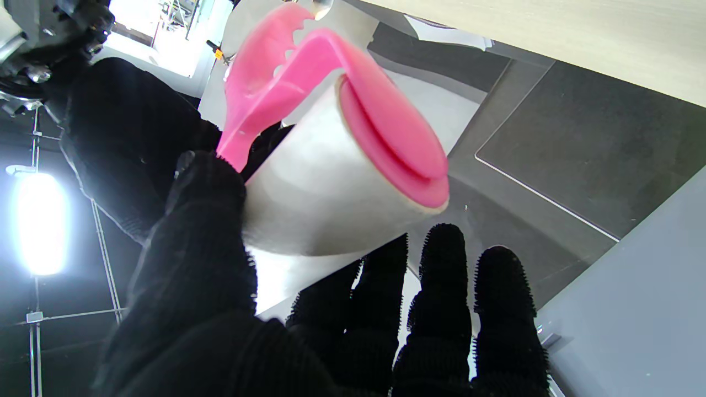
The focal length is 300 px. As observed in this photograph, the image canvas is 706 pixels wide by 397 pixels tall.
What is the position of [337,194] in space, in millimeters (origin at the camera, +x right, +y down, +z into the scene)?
(-2, -3, 80)

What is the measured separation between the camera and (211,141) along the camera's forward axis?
7.94 inches

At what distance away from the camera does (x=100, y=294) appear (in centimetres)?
252.6

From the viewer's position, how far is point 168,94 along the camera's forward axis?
0.633 ft

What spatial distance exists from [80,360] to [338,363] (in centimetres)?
291.5

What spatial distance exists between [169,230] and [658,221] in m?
0.28

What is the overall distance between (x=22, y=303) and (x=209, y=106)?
2.37 meters

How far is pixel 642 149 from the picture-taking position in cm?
36.5

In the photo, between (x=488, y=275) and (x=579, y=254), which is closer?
(x=488, y=275)

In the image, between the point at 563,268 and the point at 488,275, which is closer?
the point at 488,275

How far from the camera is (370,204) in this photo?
0.261 ft

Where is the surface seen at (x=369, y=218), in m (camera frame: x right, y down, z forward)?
(0.007, 0.003, 0.083)

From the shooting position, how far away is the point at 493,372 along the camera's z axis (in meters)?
0.09

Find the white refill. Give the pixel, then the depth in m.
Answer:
[325, 187], 0.080 m

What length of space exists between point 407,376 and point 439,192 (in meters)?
0.06

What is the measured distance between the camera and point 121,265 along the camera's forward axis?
2.82 metres

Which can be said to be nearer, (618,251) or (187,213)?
(187,213)

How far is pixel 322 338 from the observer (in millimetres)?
110
